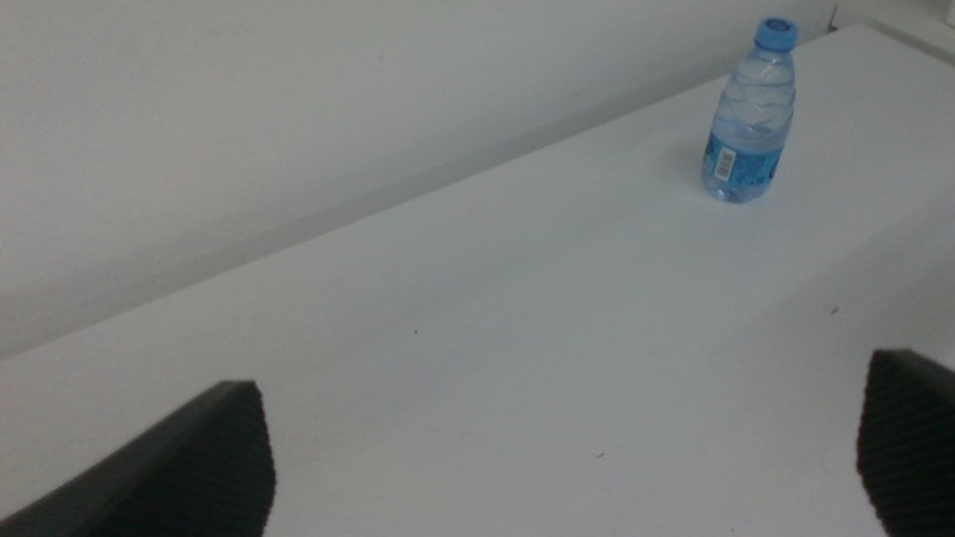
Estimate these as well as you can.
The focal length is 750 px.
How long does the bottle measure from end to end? Best guess, 6 inches.
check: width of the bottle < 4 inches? Yes
